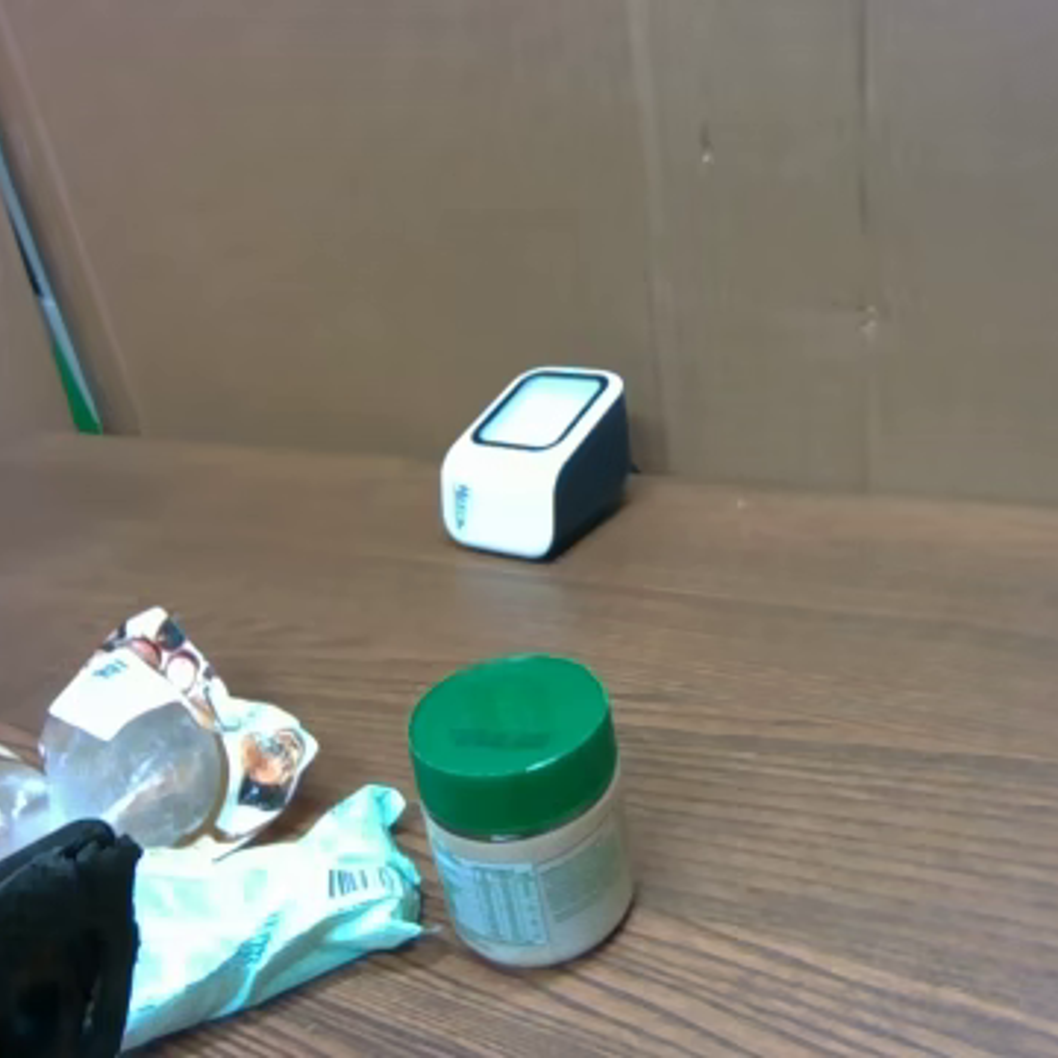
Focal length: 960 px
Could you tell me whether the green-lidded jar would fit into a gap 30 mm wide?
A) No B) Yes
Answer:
A
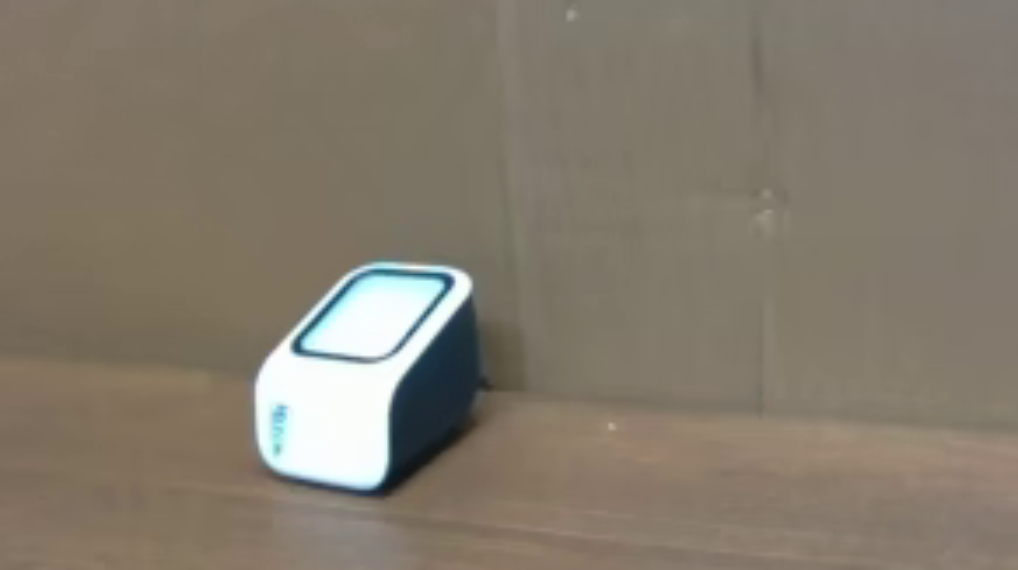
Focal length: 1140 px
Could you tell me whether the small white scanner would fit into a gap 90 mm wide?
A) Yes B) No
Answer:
B
